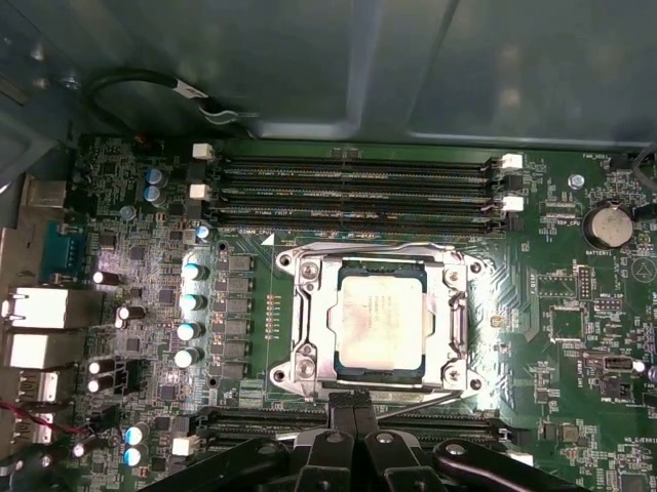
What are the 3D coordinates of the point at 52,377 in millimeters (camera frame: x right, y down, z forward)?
(-123, 58, 181)

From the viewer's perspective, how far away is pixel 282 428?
0.186 metres

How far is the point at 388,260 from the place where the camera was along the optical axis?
0.196m

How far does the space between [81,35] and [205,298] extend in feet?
0.388

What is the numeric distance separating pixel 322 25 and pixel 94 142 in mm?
147

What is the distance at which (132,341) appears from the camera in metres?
0.197

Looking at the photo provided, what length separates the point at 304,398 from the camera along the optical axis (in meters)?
0.193

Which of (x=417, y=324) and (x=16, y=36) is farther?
(x=417, y=324)

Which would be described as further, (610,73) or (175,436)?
(175,436)

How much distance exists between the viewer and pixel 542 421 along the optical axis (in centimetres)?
19.2

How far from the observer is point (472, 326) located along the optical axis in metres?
0.197

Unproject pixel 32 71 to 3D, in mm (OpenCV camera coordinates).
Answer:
(-105, -64, 144)

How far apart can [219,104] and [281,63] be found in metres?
0.046

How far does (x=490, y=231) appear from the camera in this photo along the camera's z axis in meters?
0.198

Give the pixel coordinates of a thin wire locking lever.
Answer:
[426, 403]

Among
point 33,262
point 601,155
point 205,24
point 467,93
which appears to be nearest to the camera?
point 205,24

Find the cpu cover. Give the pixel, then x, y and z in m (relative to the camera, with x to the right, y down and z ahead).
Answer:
[309,309], at (-0.008, 0.028, 0.195)

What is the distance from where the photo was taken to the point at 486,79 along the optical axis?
15.2 cm

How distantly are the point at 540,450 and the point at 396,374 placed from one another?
0.252 ft
